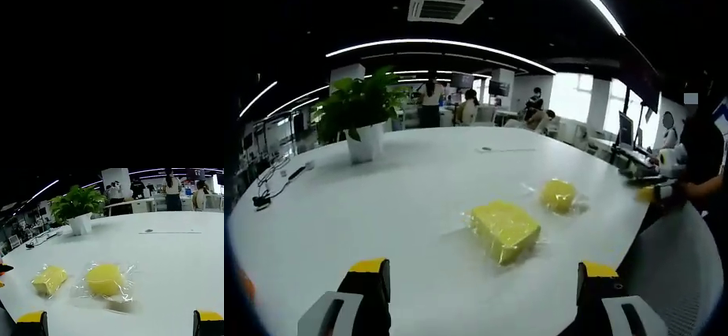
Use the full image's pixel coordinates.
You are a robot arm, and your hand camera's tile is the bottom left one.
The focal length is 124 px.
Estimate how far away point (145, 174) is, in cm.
502.7
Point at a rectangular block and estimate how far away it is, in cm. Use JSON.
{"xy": [50, 279], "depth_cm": 28.8}
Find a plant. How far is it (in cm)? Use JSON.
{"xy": [75, 208], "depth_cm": 68.1}
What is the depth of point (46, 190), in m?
4.676
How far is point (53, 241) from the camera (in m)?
0.868
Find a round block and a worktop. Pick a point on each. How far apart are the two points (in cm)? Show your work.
Round block: pixel (103, 279), depth ≈ 24.3 cm
Worktop: pixel (213, 272), depth ≈ 23.5 cm
Difference in the image plane ≈ 25.9 cm
Depth difference = 24.3 − 23.5 = 0.8 cm
Straight-line distance = √(difference in the image plane² + depth difference²) = √(25.9² + 0.8²) = 25.9 cm
